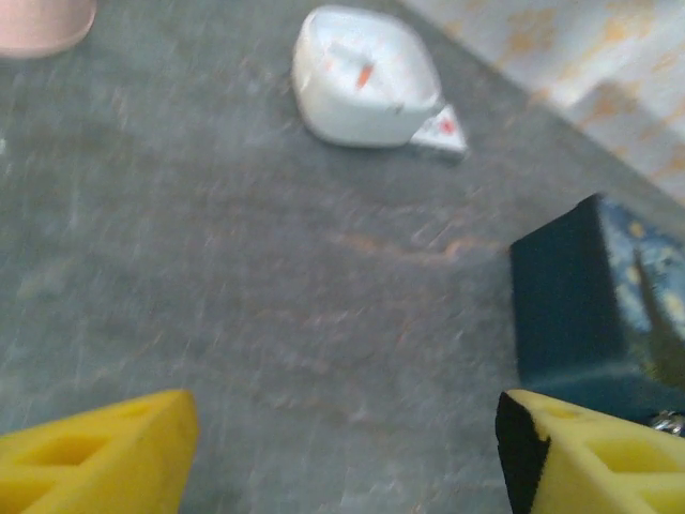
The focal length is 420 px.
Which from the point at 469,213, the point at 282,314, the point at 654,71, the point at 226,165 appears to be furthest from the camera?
the point at 654,71

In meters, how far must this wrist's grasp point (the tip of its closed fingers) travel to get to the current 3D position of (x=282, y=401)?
0.11

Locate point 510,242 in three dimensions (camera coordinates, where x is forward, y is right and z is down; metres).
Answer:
(0.338, 0.139, -0.012)

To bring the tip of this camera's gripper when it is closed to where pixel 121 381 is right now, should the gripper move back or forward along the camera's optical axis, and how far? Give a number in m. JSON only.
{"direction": "forward", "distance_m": 0.078}

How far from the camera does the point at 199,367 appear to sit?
0.19 metres

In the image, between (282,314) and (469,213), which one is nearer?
(282,314)

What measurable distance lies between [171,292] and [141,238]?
0.100 ft

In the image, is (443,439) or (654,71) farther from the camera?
(654,71)

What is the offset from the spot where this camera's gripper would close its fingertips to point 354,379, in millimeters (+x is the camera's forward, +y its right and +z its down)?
(128, 8, 29)

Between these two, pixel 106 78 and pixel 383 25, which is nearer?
pixel 106 78

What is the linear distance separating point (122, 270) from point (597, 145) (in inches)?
21.43

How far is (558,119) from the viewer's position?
487 mm

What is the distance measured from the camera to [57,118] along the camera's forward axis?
0.20 m

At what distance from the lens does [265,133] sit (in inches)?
10.39

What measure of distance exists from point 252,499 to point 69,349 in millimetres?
97

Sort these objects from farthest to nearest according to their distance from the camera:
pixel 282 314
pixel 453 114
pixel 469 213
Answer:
pixel 453 114
pixel 469 213
pixel 282 314

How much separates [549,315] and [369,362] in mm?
130

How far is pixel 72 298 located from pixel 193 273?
0.05 m

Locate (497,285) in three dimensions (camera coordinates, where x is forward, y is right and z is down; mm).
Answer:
(308, 117, 20)

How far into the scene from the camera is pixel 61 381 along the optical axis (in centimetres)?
16.2

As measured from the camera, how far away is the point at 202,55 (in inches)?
10.51

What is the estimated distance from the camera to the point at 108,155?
20.9cm

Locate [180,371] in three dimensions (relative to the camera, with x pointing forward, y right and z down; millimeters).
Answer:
(184, -69, 49)

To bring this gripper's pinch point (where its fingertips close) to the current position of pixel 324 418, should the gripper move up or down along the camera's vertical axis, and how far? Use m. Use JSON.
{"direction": "down", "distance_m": 0.044}

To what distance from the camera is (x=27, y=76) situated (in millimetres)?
207

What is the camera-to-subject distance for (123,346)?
17.7 cm

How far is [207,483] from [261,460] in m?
0.02
